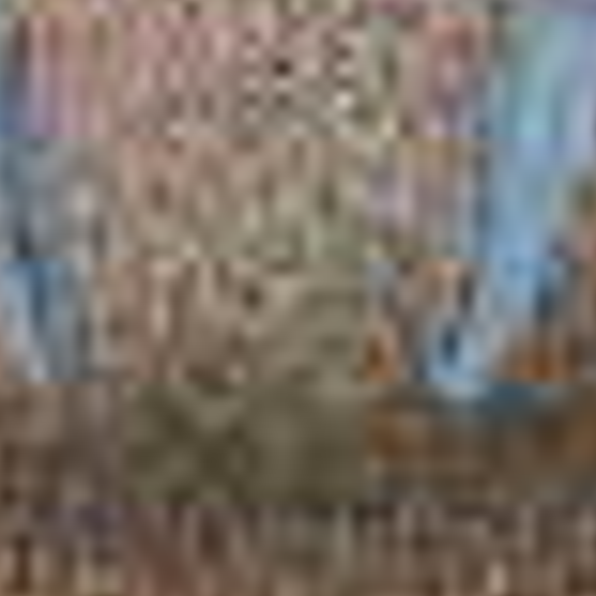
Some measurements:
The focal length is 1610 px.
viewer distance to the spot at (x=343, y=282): 21.8 centimeters.
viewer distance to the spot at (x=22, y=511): 20.2 centimeters.
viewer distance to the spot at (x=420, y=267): 21.9 centimeters.
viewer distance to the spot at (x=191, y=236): 22.5 centimeters.
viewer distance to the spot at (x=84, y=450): 20.6 centimeters.
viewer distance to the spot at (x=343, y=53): 24.2 centimeters.
